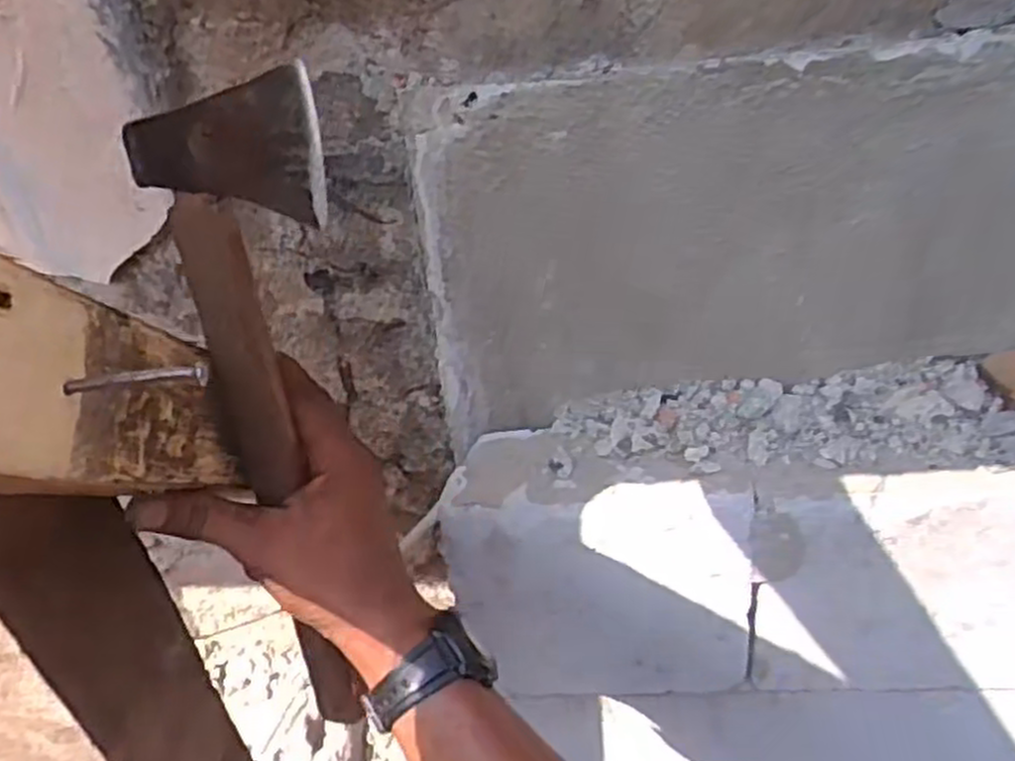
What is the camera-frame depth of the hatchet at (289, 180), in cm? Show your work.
Opposite edges: (152, 116), (360, 720)
Real size across the view ≈ 30.9 cm
Apparent size = sqrt((360 - 152)^2 + (720 - 116)^2) = 639 px
Focal length ≈ 790 px
Distance from the camera = focal length * real size / apparent size = 790 * 30.9 / 639 = 38.2 cm
